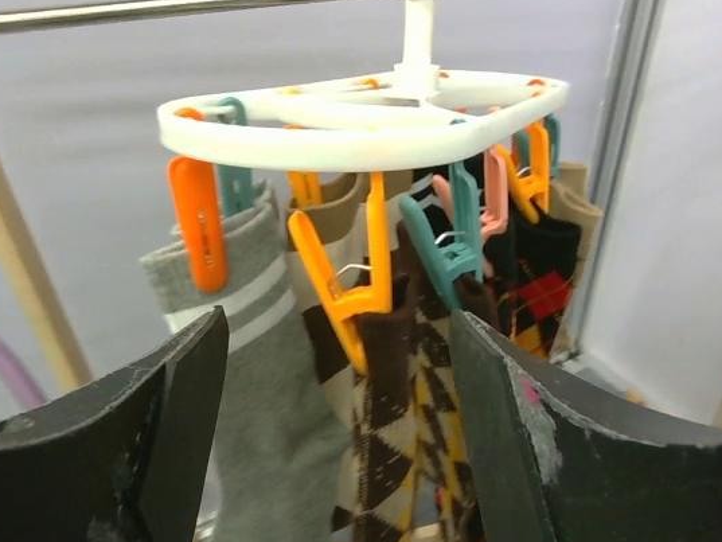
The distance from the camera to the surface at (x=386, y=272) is 17.0 centimeters.
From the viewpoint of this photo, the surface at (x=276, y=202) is 28.6 centimeters away.
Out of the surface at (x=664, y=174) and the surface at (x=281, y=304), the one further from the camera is the surface at (x=664, y=174).
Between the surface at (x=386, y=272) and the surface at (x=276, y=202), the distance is 13.4 centimeters.
